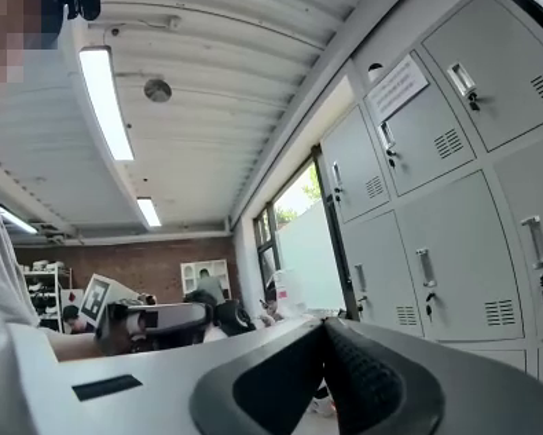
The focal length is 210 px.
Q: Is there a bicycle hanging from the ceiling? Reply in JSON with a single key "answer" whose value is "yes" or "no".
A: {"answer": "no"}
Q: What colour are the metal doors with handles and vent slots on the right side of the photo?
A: The metal doors are grey.
Q: How far is the surface at 451,158 from me, looking through this camera, in inches?
A: 15.3 inches.
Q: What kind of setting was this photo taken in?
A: It was taken indoors, in a workshop-like room with a ribbed ceiling and strip lights.
Q: Between the surface at 473,91 and the surface at 209,176, which is further from where the shot was taken?
A: The surface at 209,176.
